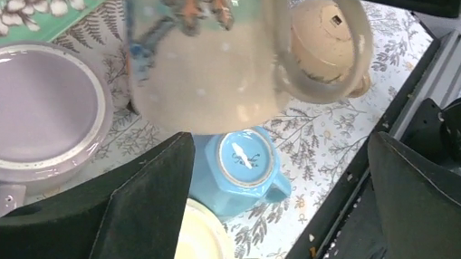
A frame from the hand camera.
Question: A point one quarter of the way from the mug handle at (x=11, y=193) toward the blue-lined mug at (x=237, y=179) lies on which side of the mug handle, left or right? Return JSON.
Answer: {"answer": "right"}

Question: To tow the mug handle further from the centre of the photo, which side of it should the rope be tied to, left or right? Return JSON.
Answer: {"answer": "left"}

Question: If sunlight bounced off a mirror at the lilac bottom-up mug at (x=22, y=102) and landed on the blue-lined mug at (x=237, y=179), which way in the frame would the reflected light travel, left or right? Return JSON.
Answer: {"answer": "right"}

